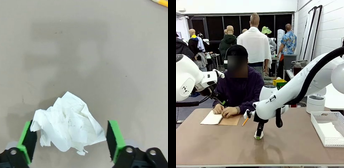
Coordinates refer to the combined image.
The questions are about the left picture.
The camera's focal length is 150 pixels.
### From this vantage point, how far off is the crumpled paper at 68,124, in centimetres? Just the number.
13.1

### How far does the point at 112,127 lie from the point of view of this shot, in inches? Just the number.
4.7

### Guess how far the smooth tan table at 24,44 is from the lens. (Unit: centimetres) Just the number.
14.3

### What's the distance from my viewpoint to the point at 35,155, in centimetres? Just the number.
16.8

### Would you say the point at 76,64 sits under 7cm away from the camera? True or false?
False

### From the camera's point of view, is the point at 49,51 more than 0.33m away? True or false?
False

